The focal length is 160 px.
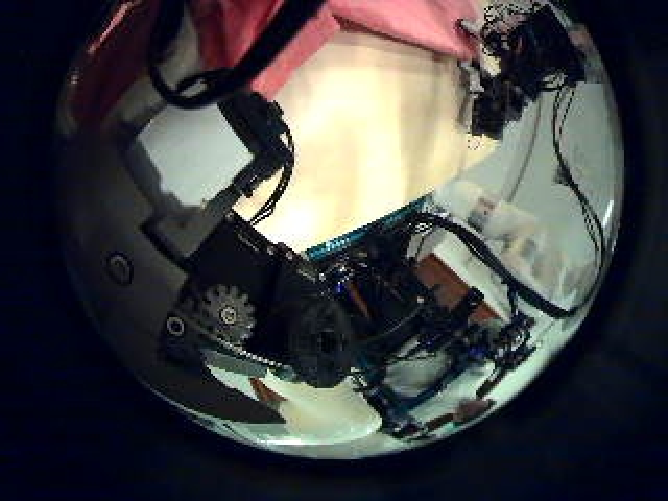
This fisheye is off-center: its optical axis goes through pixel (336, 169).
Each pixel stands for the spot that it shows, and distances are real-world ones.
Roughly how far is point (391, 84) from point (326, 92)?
2.89 inches

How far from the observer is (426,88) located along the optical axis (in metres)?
0.171

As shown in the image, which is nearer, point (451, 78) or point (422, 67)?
point (422, 67)

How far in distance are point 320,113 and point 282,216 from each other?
0.111 m

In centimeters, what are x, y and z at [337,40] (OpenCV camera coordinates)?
(0.0, -10.7, 10.9)

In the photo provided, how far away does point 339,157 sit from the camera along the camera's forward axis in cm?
16.0

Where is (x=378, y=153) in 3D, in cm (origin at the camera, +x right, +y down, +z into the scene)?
(5.0, -1.8, 18.1)

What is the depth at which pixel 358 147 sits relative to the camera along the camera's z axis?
0.541 ft

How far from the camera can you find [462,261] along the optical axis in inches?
40.86

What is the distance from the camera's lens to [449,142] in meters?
0.248

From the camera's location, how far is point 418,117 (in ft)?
0.609

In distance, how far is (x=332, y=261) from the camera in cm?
32.8

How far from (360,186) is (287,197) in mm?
87

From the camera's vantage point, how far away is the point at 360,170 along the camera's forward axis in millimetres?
180

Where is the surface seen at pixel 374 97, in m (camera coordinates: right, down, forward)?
(0.038, -0.072, 0.147)

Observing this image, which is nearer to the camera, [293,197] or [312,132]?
[312,132]

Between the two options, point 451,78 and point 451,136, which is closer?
point 451,78

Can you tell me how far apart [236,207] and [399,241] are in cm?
44.5

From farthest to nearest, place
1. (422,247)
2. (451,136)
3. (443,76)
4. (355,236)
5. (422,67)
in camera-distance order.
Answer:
1. (422,247)
2. (355,236)
3. (451,136)
4. (443,76)
5. (422,67)

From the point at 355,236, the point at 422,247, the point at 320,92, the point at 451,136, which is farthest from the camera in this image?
the point at 422,247

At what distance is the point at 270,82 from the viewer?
0.310 ft

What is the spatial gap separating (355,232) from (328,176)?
197 millimetres

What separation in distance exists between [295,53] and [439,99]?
0.663ft
